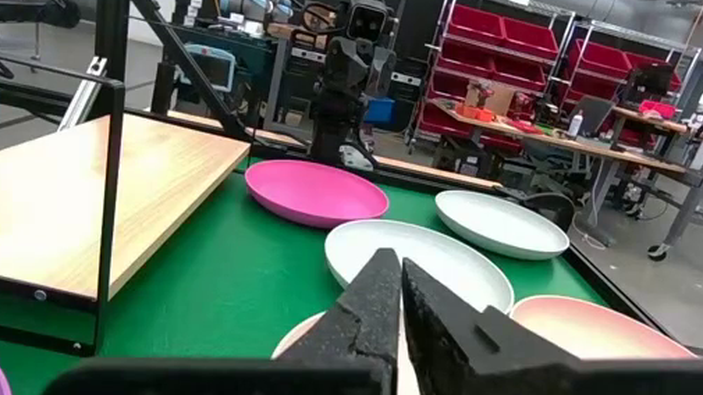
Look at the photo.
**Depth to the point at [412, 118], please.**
4.226m

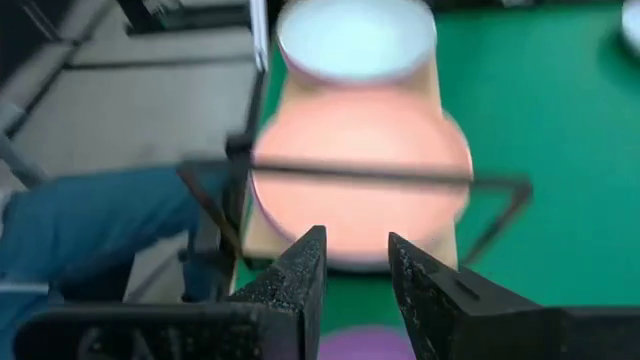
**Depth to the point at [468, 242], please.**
0.335m

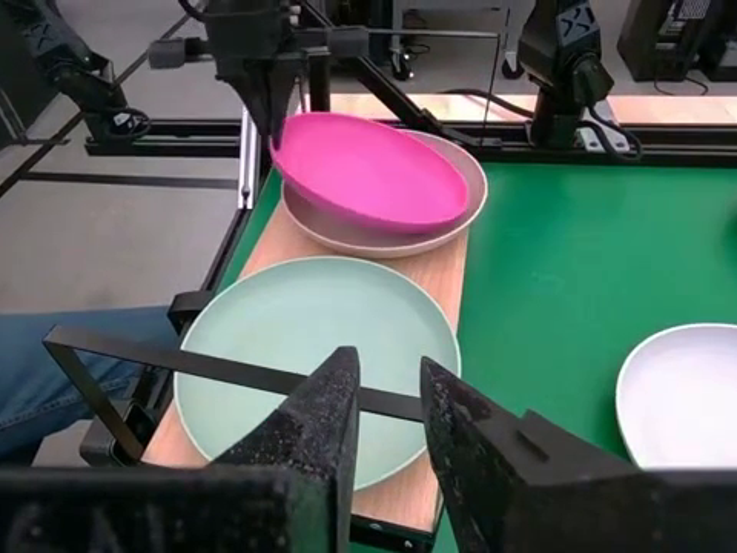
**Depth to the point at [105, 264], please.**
1.669m

